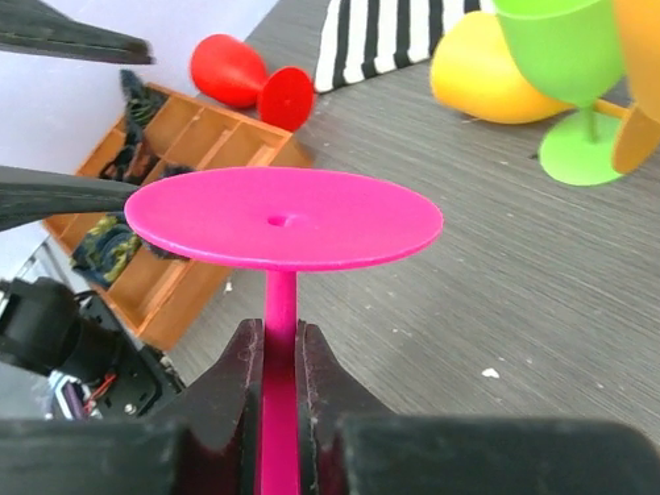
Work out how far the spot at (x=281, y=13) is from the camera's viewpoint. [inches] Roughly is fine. I'd say 30 inches.
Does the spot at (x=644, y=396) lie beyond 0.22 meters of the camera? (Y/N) Y
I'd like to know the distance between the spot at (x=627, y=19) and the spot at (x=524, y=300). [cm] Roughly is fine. approx 22 centimeters
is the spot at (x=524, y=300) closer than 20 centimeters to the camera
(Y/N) N
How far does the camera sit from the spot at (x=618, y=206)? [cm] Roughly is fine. The camera is 39 centimeters from the spot at (x=618, y=206).
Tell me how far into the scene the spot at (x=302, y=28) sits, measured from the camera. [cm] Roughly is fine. Somewhere near 71 centimeters.
